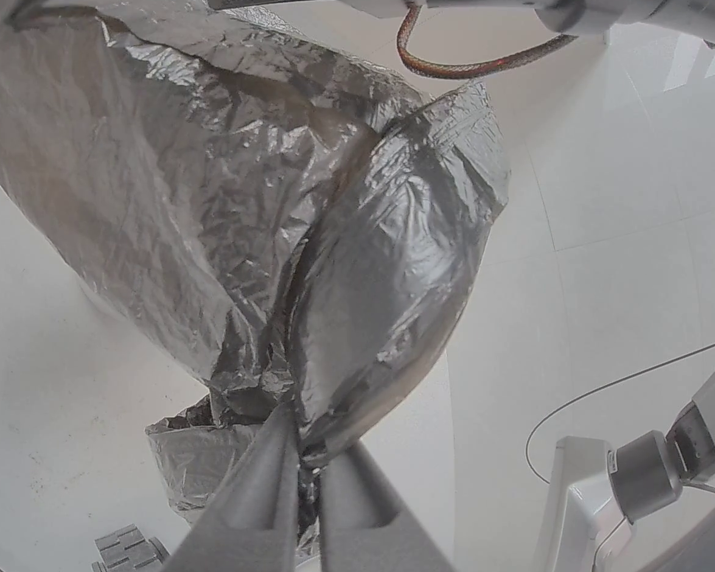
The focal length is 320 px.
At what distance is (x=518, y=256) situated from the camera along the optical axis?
3.094 feet

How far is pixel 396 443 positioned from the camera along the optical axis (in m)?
0.77

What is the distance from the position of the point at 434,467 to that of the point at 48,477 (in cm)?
97.7

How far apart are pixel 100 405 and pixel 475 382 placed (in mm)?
1033

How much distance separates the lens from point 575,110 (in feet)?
2.59

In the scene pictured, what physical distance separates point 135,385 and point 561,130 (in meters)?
1.18

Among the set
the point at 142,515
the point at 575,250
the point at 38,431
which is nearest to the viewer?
the point at 38,431

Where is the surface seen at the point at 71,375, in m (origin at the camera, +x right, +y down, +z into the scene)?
(-0.298, 0.108, 0.249)

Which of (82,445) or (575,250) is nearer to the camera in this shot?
(82,445)

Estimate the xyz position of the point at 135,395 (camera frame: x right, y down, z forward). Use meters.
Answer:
(-0.253, 0.138, 0.307)

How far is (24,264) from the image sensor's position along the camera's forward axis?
0.22 metres

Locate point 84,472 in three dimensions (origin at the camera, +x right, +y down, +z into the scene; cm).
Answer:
(-28.5, 22.0, 24.2)

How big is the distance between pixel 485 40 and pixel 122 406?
112.1 cm

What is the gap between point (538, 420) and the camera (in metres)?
0.91

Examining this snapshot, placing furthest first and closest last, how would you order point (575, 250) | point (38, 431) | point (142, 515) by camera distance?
point (575, 250)
point (142, 515)
point (38, 431)

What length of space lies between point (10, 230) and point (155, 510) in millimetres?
372

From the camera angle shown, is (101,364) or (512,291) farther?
(512,291)

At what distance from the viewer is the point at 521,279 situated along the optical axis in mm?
942

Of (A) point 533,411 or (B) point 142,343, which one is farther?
(A) point 533,411

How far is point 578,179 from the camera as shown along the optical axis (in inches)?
32.13

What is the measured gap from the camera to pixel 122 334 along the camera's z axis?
303 mm

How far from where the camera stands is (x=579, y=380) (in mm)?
838

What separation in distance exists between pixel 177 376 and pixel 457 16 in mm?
964
